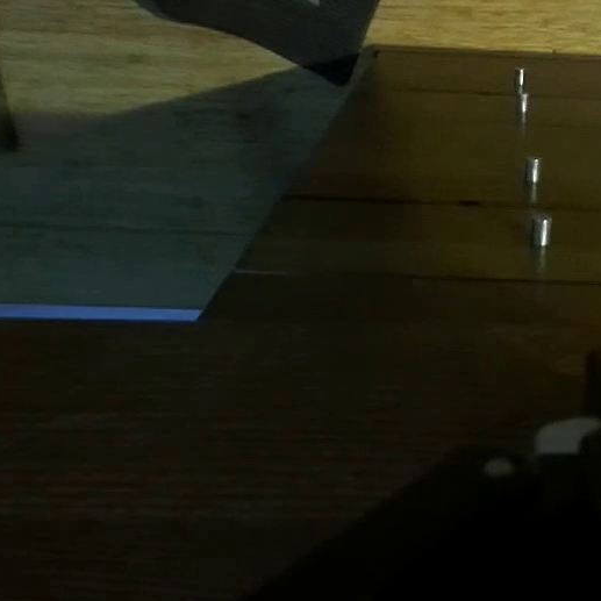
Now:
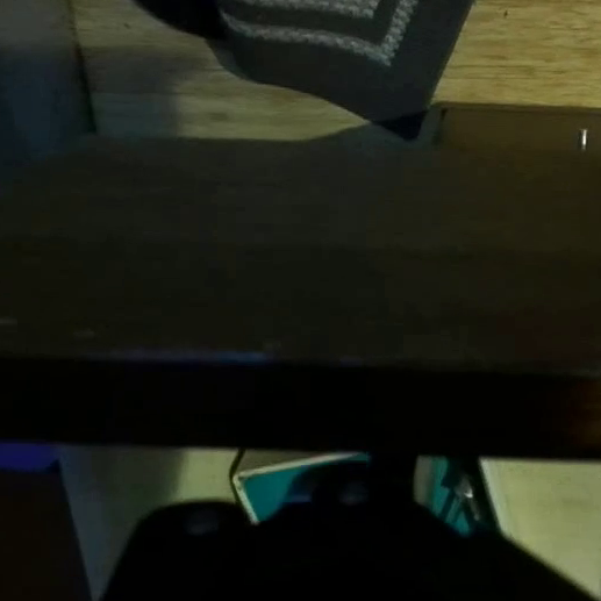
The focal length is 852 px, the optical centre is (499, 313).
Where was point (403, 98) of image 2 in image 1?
[333, 40]
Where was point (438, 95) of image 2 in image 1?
[370, 38]
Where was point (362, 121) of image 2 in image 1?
[290, 65]
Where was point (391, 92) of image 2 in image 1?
[320, 34]
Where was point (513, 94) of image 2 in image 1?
[449, 38]
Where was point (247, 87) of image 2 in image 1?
[165, 27]
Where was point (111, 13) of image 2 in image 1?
out of view
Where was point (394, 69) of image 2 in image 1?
[323, 8]
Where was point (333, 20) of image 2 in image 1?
out of view
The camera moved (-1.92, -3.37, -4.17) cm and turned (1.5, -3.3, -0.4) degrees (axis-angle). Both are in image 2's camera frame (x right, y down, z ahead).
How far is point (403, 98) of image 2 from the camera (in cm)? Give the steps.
In image 1: (333, 40)
Lens distortion: small
Corrected for the turn = (333, 40) rotated by (-1.5, 3.3, 0.4) degrees = (386, 66)
Disparity in y = 66 - 98 = -32 px
Pixels from centre = 66 - 313 = -247 px
Depth = (focal length * move down - pixels from centre * move ahead) / disparity = (852 * (-3.37) - (-247) * (-4.17)) / (-32) = (-2871.24 - 1029.99) / (-32) = -3901.23 / (-32) = 121.9 cm
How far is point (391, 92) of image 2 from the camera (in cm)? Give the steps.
In image 1: (320, 34)
Lens distortion: small
Corrected for the turn = (320, 34) rotated by (-1.5, 3.3, 0.4) degrees = (374, 60)
Disparity in y = 60 - 92 = -32 px
Pixels from centre = 60 - 313 = -253 px
Depth = (focal length * move down - pixels from centre * move ahead) / disparity = (852 * (-3.37) - (-253) * (-4.17)) / (-32) = (-2871.24 - 1055.01) / (-32) = -3926.25 / (-32) = 122.7 cm
